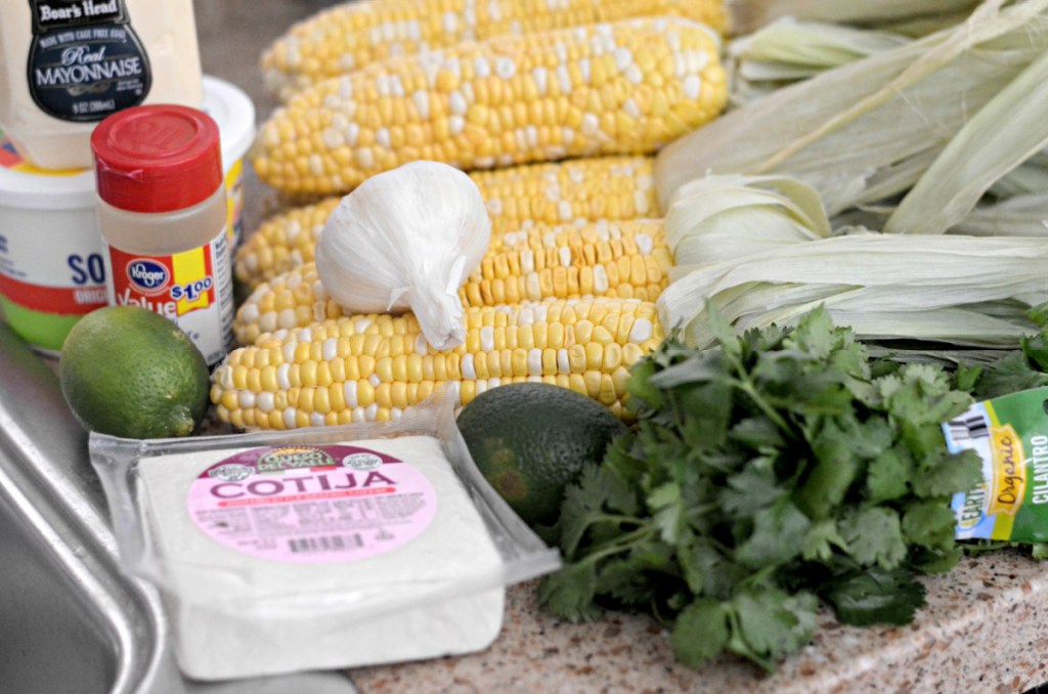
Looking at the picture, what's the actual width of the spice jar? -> 4.8 centimetres
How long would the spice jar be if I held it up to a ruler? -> 10.1 centimetres
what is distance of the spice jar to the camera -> 61.3 centimetres
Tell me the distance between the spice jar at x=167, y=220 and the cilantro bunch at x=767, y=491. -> 25.4 centimetres
